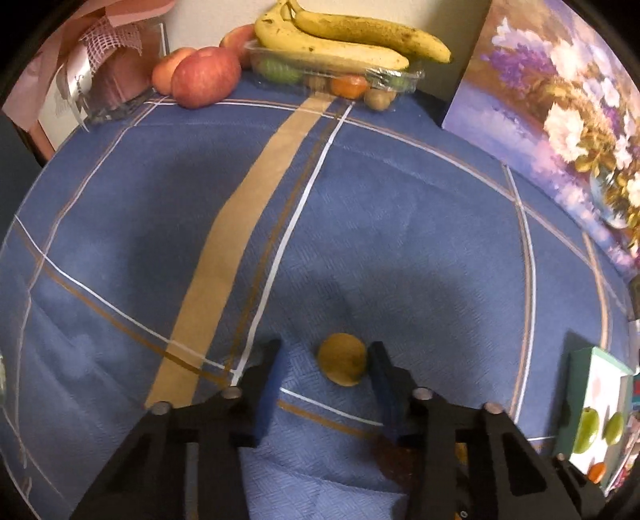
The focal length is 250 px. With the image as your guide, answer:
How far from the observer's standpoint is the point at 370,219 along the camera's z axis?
0.509 feet

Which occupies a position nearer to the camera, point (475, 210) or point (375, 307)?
point (375, 307)

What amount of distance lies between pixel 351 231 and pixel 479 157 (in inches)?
7.86

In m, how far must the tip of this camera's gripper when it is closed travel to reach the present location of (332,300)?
0.03

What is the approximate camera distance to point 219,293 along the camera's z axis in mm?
129

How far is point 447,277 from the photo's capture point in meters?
0.15

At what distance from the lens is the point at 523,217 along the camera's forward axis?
0.606 ft

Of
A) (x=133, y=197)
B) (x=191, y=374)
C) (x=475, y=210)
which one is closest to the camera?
(x=191, y=374)

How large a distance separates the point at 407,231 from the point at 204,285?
0.13 meters

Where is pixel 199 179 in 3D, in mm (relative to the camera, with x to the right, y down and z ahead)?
(-92, -76, 154)

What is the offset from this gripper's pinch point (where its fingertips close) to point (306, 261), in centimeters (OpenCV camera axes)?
(-1.0, -4.7, 1.0)

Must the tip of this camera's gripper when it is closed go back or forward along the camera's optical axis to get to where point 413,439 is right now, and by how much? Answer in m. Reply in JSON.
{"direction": "back", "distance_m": 0.066}

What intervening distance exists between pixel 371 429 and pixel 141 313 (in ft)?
0.49

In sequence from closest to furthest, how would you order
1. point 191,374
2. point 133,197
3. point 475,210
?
point 191,374 → point 133,197 → point 475,210

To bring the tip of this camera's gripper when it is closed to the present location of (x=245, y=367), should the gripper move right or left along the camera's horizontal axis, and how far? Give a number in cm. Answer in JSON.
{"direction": "left", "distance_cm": 4.1}

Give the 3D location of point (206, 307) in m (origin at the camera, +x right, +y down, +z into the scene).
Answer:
(-0.066, 0.014, 0.126)

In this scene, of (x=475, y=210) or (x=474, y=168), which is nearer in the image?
(x=475, y=210)

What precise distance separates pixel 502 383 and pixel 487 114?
0.27 m

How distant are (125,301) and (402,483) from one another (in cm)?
19.5

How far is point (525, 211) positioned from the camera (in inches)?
7.44

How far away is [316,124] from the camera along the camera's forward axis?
7.30 inches

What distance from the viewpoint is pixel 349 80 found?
0.19m

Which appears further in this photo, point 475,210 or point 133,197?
point 475,210

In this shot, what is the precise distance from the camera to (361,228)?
152 millimetres

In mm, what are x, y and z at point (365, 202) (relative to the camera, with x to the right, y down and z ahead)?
(28, -54, 159)

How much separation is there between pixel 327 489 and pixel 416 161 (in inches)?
9.70

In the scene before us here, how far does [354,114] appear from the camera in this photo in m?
0.20
